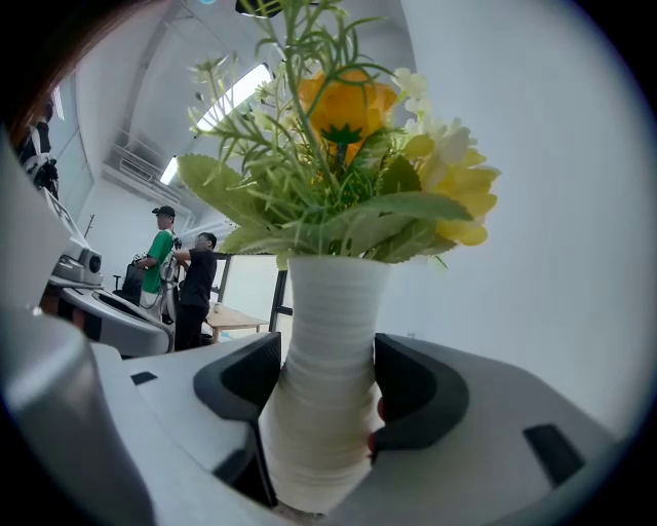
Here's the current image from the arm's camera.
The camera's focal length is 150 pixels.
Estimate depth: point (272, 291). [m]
2.056 metres
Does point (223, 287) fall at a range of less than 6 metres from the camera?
yes
